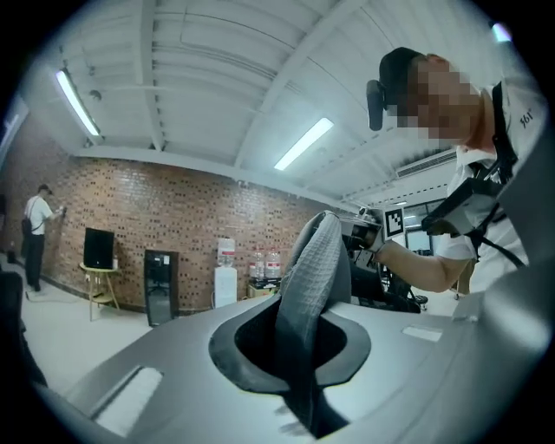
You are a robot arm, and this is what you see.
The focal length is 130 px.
point (314, 201) camera range: 3.3 m
point (173, 126) depth (from camera): 1.4 m
Distance (point (367, 145), point (314, 201)): 1.8 m
point (367, 145) depth estimate: 1.8 m
distance camera to point (227, 205): 2.2 m
measured depth of point (222, 166): 2.2 m
camera depth of point (264, 272): 2.1 m
3D distance between point (326, 166) and point (173, 126): 2.9 m
